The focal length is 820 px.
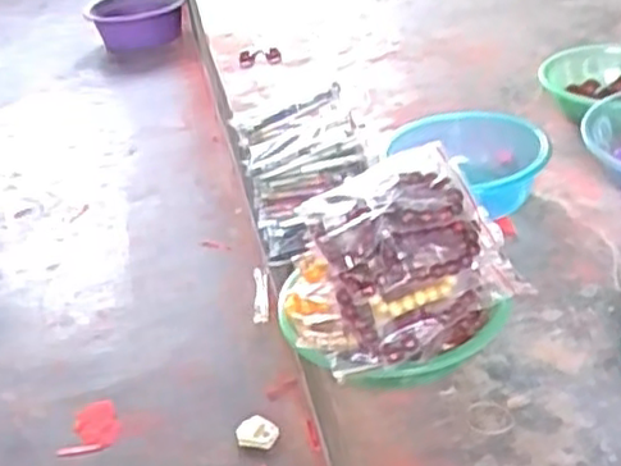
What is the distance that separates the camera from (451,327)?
77.1 cm

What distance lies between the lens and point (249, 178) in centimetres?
111.6

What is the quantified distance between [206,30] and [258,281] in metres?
0.592

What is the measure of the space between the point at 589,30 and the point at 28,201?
3.834 ft

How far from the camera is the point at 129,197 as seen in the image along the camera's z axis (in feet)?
5.335

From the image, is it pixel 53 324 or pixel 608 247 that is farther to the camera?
pixel 53 324

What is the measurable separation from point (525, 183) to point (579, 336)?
0.802ft

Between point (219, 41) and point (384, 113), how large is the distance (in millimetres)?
524

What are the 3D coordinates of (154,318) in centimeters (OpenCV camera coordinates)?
(-24.4, 13.4, 131.2)

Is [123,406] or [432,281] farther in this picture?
[123,406]

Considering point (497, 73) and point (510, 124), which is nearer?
point (510, 124)

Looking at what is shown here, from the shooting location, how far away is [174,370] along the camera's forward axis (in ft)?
3.864

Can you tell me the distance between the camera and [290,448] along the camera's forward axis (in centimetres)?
102.6

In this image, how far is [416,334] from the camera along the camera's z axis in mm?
753

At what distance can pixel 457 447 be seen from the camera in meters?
0.750

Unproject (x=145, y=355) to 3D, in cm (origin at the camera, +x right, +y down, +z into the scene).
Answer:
(-23.9, 17.7, 121.4)

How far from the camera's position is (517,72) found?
4.520ft

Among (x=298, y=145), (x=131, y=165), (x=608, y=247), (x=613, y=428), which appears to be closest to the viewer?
(x=613, y=428)

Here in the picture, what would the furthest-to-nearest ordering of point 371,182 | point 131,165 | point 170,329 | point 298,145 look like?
point 131,165, point 170,329, point 298,145, point 371,182

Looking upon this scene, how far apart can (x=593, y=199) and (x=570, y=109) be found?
149 mm

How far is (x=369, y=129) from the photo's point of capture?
126.2cm

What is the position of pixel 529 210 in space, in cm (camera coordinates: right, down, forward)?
(28.4, -2.9, 105.5)

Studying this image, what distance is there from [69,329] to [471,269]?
30.98 inches
